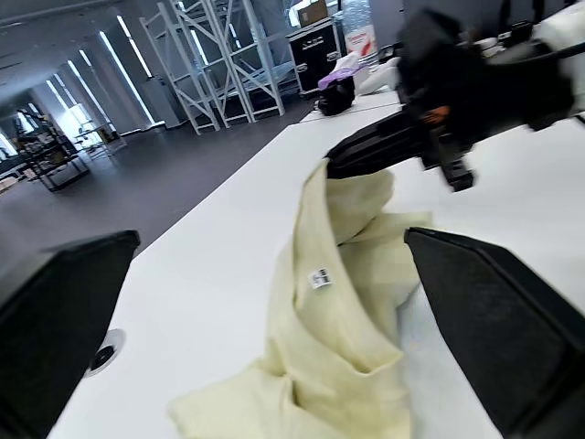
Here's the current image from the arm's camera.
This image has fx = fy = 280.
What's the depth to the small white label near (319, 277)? Estimated at 20.9 centimeters.
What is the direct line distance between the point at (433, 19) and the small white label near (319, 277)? Roughly 19.4 centimeters.
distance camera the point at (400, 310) Estimated at 25.2 centimeters.
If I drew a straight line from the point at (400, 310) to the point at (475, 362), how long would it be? Approximately 19.7 centimeters.
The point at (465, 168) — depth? 19.9 centimeters from the camera.
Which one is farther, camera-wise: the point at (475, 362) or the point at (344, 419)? The point at (344, 419) is farther.
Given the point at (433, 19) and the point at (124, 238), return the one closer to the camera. The point at (124, 238) is closest.
